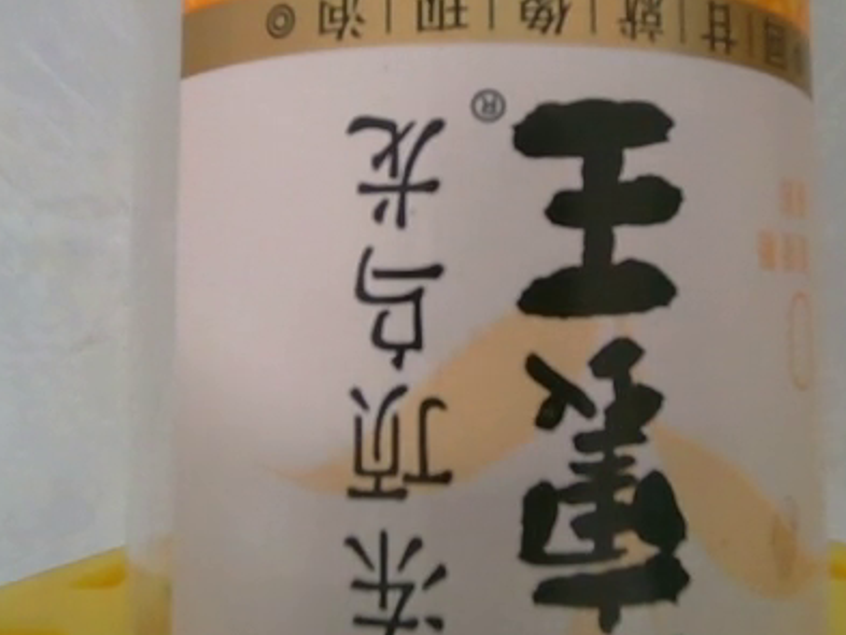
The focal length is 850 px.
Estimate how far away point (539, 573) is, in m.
0.05
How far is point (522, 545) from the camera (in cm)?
5.4
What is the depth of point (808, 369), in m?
0.07
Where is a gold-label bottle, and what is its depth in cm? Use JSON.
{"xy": [487, 255], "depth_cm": 5.6}
